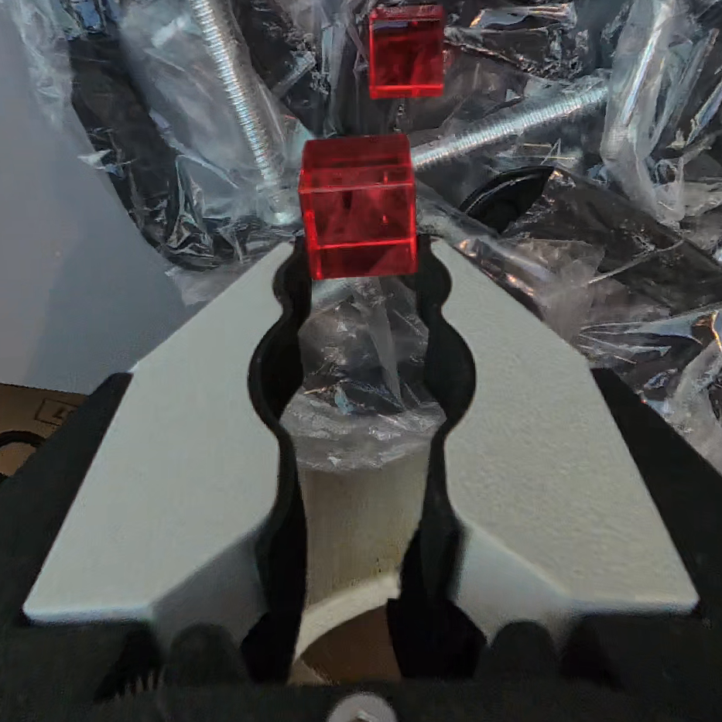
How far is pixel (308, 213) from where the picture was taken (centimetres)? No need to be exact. 13 centimetres
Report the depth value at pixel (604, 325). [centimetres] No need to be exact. 26 centimetres
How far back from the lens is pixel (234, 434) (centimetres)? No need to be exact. 9 centimetres
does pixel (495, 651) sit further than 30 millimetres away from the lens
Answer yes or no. yes
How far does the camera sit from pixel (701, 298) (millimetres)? 249 millimetres
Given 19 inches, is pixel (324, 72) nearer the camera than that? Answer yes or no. yes
